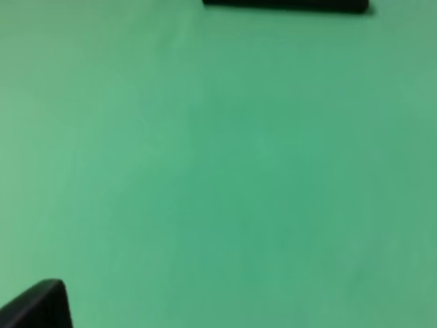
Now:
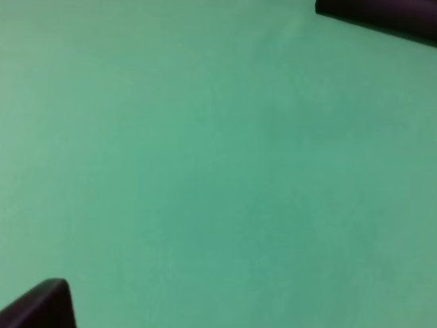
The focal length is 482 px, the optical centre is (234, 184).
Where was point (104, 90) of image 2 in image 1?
[16, 126]
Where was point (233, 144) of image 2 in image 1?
[156, 147]
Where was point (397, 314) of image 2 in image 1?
[339, 262]
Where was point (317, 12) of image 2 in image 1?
[205, 4]
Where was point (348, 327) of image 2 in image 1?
[299, 286]
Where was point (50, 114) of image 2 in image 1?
out of view
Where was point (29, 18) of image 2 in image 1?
out of view
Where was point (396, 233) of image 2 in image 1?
[322, 192]
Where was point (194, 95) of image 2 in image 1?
[107, 110]
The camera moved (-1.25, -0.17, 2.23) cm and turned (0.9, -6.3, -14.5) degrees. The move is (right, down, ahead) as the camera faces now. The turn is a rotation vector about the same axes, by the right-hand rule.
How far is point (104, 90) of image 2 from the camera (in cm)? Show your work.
Match in image 1: (16, 126)
Lens distortion: small
Without the rotation = (16, 126) rotated by (-0.9, 6.3, 14.5) degrees = (96, 92)
Shift in x = 96 - 104 = -8 px, too small to triangulate
Depth ≈ 45.3 cm
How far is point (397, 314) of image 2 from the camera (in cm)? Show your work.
Match in image 1: (339, 262)
Lens distortion: small
Without the rotation = (339, 262) rotated by (-0.9, 6.3, 14.5) degrees = (371, 303)
Shift in x = 371 - 397 = -26 px
Pixels from centre = 371 - 234 = 137 px
Depth = (focal length * move right - pixels from centre * move ahead) / shift = (482 * (-1.25) - 137 * 2.23) / (-26) = (-602.5 - 305.51) / (-26) = -908.01 / (-26) = 34.9 cm
